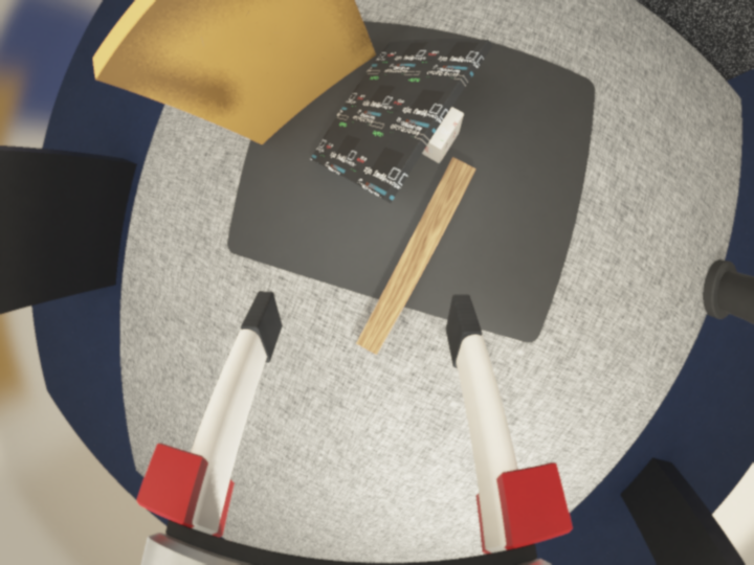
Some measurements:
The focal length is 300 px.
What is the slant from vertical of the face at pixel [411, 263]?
90 deg
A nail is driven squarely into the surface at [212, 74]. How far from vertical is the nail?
90 deg
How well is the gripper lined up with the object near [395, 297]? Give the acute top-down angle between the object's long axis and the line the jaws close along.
64 deg
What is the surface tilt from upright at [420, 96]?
54 deg
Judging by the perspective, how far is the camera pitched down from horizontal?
76 deg
